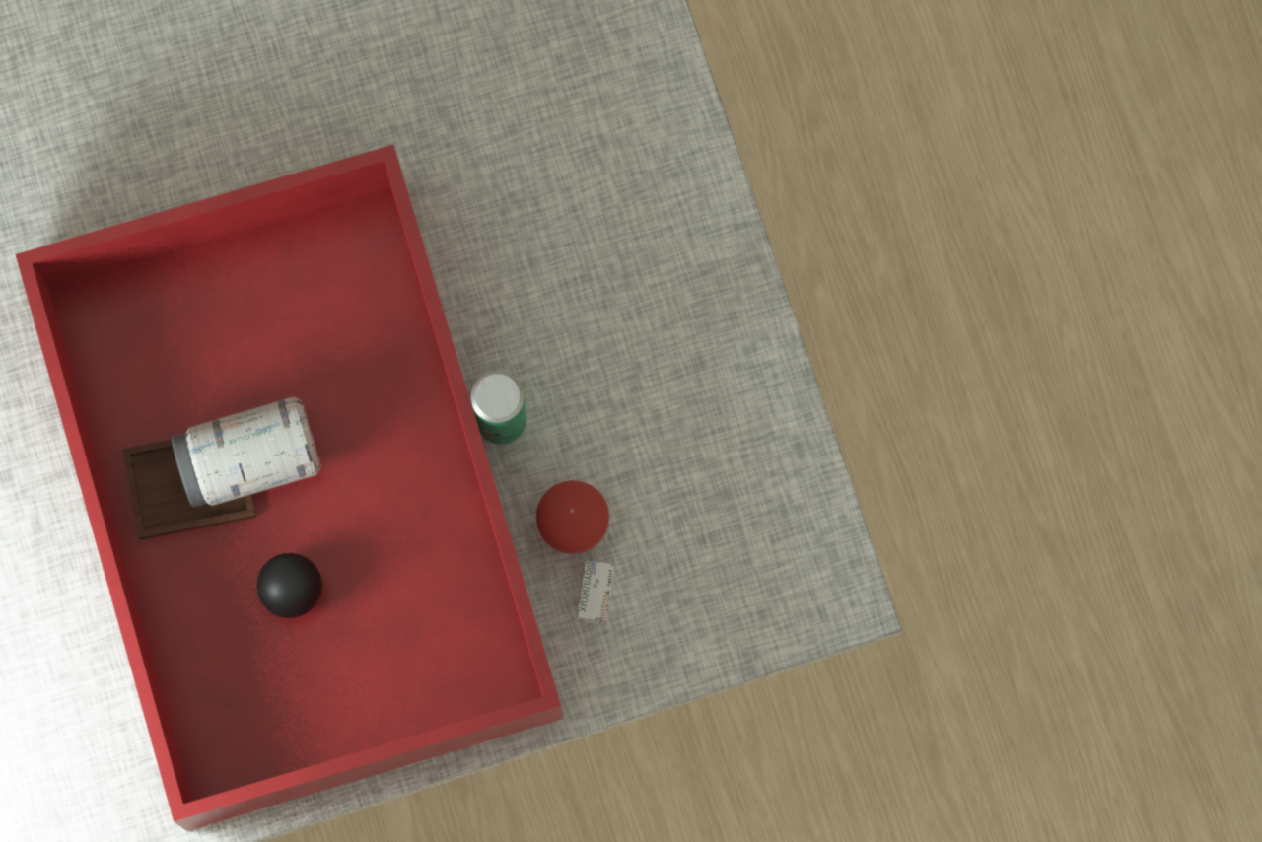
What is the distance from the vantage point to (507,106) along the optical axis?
4189mm

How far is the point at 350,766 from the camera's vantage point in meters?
3.944

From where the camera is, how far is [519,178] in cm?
417.5

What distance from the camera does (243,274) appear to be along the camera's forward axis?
415.3 centimetres

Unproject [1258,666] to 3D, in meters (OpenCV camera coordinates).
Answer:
(0.751, 0.293, 4.766)

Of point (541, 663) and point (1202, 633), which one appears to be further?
point (1202, 633)

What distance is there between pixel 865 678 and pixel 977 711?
13.9cm

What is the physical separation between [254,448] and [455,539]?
0.764 feet

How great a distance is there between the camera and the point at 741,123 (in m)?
4.887

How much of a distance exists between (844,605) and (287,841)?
37.14 inches

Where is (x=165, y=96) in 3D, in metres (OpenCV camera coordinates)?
(-0.490, -0.342, 4.191)

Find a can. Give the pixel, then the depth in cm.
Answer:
(499,407), 399.5 cm

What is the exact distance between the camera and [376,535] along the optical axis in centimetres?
410.4

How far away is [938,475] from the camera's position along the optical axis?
4808 millimetres

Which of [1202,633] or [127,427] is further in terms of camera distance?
[1202,633]

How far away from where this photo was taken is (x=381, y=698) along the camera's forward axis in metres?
4.073

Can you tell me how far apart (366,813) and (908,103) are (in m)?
1.091

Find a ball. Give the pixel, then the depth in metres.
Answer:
(289, 585), 4.028 metres
